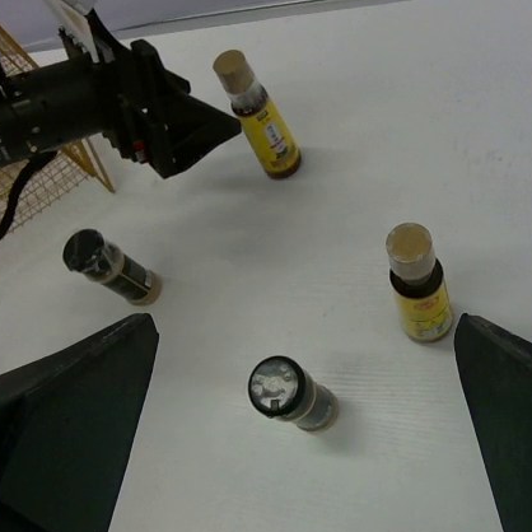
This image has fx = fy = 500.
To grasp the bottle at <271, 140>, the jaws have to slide left.
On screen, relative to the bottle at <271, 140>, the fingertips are lower.
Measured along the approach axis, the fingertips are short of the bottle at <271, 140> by 321 mm.
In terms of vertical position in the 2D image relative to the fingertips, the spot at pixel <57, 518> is further down.
